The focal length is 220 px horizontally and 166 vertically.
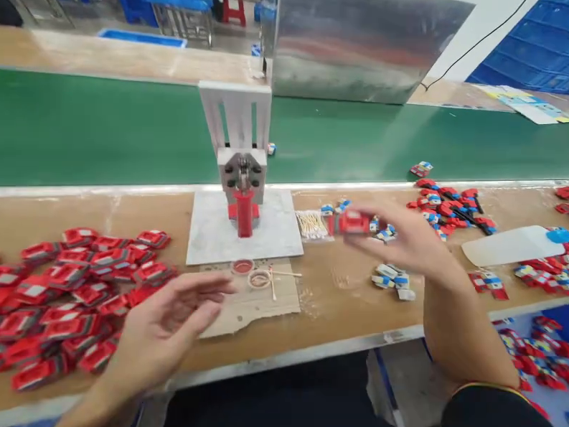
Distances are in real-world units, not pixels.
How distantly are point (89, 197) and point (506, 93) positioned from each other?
78.78 inches

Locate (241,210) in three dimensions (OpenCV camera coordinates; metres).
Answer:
(-0.053, -0.006, 0.288)

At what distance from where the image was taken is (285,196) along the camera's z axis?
49.0 centimetres

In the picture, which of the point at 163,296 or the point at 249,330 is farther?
the point at 249,330

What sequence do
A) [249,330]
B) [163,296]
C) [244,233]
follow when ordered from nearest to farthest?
[163,296] < [244,233] < [249,330]

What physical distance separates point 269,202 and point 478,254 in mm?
477

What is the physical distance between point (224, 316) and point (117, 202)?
1.131 feet

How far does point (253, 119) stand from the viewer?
255 mm

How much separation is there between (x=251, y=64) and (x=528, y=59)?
5.796 ft

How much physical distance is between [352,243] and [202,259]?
25.9 cm

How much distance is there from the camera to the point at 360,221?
0.821ft

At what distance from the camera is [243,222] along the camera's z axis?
29.7cm

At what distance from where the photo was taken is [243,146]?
11.61 inches

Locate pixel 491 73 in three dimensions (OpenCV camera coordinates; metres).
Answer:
(1.432, -1.284, 1.349)

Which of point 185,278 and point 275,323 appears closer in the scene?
point 185,278

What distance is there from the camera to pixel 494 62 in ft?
4.256

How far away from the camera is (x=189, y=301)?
10.53 inches

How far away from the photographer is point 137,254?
0.381 metres

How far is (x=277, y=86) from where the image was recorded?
2.448 feet

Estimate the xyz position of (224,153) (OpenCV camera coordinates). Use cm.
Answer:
(-7.7, -10.4, 29.1)

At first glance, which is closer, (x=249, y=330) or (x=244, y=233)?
(x=244, y=233)

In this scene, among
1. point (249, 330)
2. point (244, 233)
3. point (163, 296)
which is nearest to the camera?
point (163, 296)

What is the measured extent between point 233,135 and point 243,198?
10.4cm
